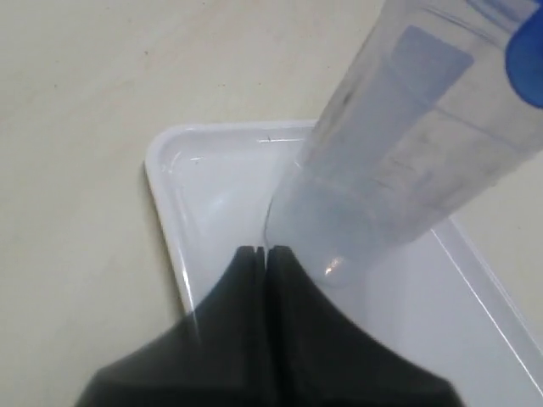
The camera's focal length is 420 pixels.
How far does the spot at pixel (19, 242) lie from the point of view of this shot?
18.8 cm.

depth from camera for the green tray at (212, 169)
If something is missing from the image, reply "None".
None

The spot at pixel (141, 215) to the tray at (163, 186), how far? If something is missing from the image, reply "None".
Close to 2.1 cm.

